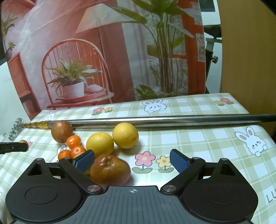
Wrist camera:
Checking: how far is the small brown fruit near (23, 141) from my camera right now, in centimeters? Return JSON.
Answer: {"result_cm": 20.9}
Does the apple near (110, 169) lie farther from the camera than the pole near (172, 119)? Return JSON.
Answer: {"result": false}
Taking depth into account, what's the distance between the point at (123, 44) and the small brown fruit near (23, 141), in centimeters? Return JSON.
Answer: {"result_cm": 54.6}
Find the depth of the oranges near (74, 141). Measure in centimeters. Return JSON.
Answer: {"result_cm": 29.1}
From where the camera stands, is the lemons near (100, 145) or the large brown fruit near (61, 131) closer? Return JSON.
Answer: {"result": "lemons"}
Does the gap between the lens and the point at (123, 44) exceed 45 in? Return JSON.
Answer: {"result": false}
